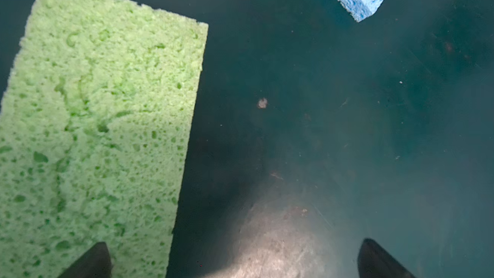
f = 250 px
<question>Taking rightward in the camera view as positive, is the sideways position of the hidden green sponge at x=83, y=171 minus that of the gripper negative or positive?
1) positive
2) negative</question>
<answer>2) negative</answer>
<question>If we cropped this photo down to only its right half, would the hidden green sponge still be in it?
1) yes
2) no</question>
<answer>2) no</answer>
